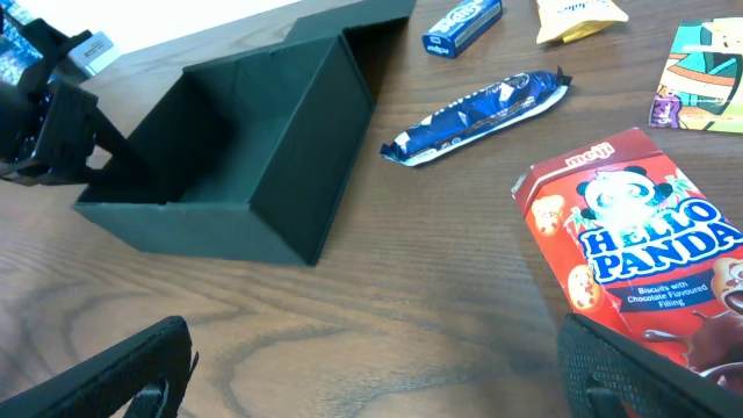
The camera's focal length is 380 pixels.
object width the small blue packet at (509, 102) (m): 0.032
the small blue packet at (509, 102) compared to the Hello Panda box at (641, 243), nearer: Hello Panda box
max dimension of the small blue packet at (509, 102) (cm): 14.6
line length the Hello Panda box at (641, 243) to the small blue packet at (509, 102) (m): 0.146
